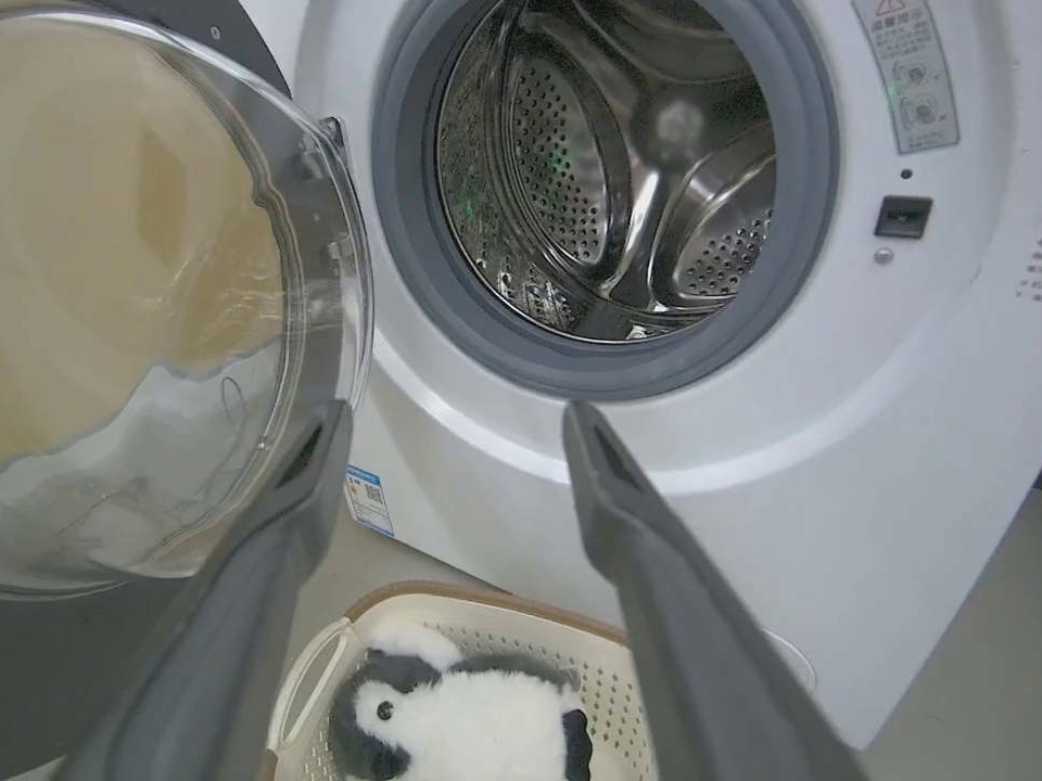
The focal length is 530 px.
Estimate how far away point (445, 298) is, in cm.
48.9
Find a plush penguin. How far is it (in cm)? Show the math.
Pixel: (442, 717)
Edges: (332, 704), (582, 704)
Apparent size = 582 - 332 = 250 px
Physical size: about 20.8 cm
Distance from the camera = focal length * physical size / apparent size = 530 * 20.8 / 250 = 44.1 cm
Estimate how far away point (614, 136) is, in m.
0.686
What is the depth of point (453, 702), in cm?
42.7
